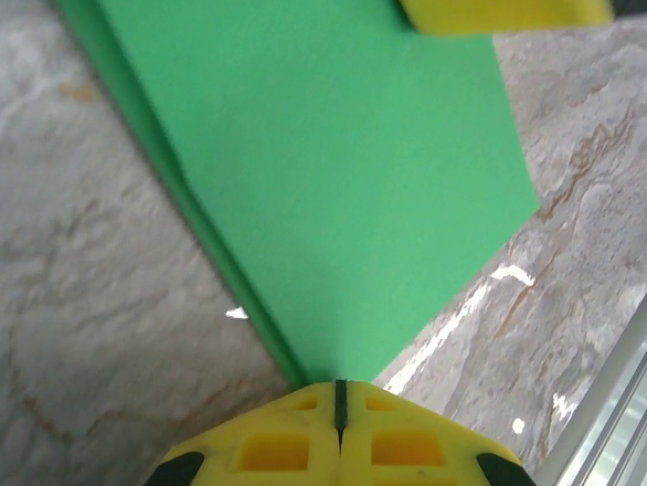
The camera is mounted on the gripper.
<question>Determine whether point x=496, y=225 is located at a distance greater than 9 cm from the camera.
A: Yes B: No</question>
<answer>A</answer>
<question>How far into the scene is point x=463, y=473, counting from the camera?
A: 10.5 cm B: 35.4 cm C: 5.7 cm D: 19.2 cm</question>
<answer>C</answer>
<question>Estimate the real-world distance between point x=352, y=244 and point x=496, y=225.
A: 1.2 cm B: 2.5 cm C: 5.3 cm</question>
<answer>C</answer>
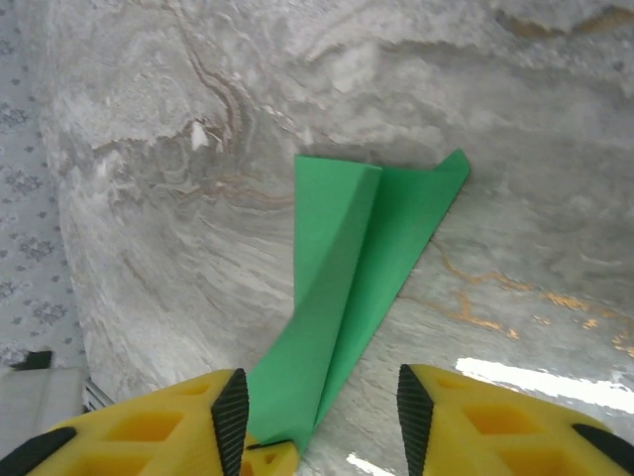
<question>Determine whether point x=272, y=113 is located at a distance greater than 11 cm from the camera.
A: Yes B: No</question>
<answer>A</answer>
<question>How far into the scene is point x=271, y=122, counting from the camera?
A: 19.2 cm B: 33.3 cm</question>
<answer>A</answer>
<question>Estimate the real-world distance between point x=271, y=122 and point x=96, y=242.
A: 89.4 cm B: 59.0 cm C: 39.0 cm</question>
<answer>C</answer>
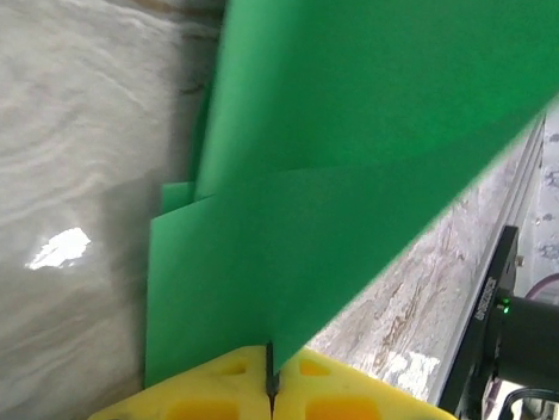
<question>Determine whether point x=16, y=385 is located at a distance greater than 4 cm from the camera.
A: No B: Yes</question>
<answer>B</answer>
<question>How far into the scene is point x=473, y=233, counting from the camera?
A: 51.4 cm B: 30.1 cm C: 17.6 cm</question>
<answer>B</answer>
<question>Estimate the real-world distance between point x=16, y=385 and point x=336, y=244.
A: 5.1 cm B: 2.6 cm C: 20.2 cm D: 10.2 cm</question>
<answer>A</answer>
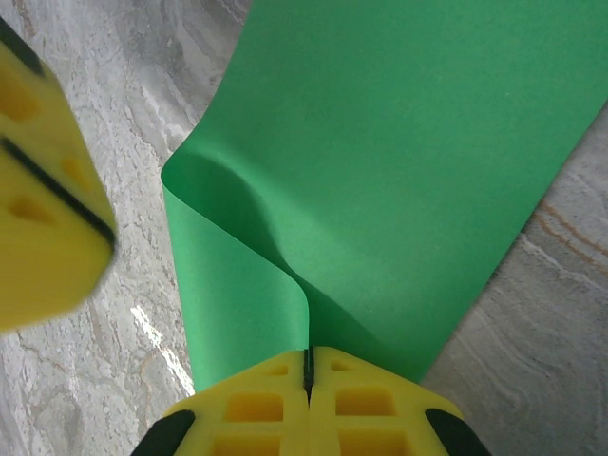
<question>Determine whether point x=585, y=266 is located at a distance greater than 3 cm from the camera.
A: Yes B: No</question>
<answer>A</answer>
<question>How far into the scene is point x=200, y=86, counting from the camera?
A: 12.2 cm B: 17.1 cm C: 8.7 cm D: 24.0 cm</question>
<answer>A</answer>
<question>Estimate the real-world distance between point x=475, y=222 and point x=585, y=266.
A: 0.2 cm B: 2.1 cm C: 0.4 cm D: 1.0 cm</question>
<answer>B</answer>
